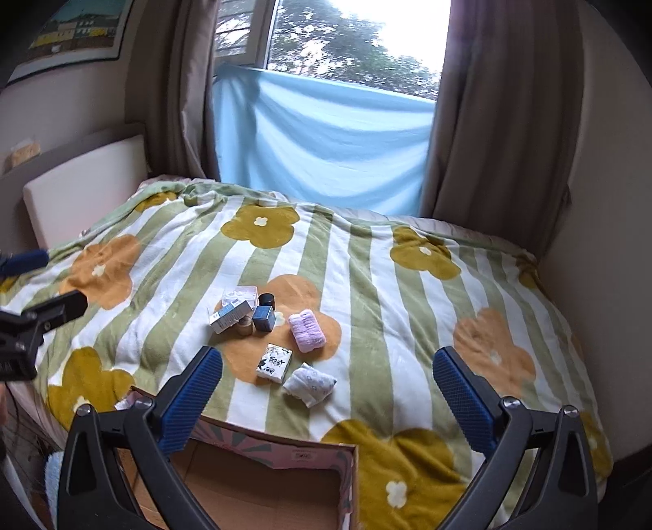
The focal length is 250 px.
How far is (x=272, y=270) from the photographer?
2.045ft

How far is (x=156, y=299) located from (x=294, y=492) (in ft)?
1.64

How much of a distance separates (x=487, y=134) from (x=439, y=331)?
82.8cm

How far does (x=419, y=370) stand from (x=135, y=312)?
63.4 centimetres

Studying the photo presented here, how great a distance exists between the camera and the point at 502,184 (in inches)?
33.09

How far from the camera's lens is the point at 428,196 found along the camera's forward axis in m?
1.01

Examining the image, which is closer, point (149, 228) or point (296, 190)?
point (149, 228)

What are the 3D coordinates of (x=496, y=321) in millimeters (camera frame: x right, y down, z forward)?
(470, 116, 568)

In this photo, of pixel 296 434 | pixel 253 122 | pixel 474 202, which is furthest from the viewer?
pixel 253 122

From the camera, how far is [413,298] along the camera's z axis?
23.63 inches

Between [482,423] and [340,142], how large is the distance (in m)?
1.19

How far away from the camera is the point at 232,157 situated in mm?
1131

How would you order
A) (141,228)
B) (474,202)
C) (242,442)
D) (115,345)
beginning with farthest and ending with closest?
1. (474,202)
2. (141,228)
3. (115,345)
4. (242,442)

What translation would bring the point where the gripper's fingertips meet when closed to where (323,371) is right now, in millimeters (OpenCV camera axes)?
(-7, 127, 293)

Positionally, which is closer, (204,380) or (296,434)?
(204,380)

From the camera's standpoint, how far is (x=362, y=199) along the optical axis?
47.02 inches

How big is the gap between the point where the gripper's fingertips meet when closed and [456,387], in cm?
6.8

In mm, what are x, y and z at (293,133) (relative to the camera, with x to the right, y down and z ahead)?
(-158, -689, 1041)

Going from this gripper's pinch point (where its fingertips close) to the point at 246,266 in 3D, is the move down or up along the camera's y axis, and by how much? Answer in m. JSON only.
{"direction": "up", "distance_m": 0.067}

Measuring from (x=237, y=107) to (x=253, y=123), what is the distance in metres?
0.13

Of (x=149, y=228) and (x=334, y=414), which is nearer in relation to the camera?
(x=334, y=414)

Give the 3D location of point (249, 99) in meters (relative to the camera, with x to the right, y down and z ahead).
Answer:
(-0.377, -0.874, 0.951)

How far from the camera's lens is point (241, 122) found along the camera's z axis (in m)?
1.02

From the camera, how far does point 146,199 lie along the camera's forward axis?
67.3 cm

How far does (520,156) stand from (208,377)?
4.036 feet

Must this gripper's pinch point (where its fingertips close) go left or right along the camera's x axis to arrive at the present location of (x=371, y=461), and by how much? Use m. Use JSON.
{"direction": "right", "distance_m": 0.065}

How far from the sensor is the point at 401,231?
2.753ft
